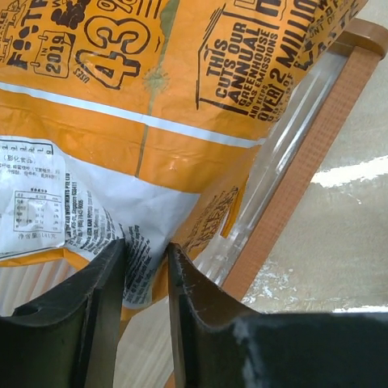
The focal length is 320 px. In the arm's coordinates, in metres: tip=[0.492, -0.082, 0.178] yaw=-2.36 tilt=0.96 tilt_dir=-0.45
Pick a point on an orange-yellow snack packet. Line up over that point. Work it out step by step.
Orange-yellow snack packet: at (102, 89)
Going straight down, the gripper lands at: (146, 248)
Error right in the image ≈ -0.003 m
Error up in the image ≈ 0.065 m
Image right, in the arm's axes = (cos(yaw), sin(yaw)) = (cos(-2.36), sin(-2.36)) = (-0.710, -0.704)
Image up, in the arm's axes = (-sin(yaw), cos(yaw)) = (0.704, -0.710)
Move = error right · image right + error up · image up = -0.003 · (-0.710, -0.704) + 0.065 · (0.704, -0.710) = (0.048, -0.044) m
New position = tip + move = (0.492, -0.082) + (0.048, -0.044) = (0.540, -0.126) m
Distance to move = √(0.048² + (-0.044)²) = 0.065 m
Lined up before the move (within 0.02 m)? 0.065 ≥ 0.02, so no
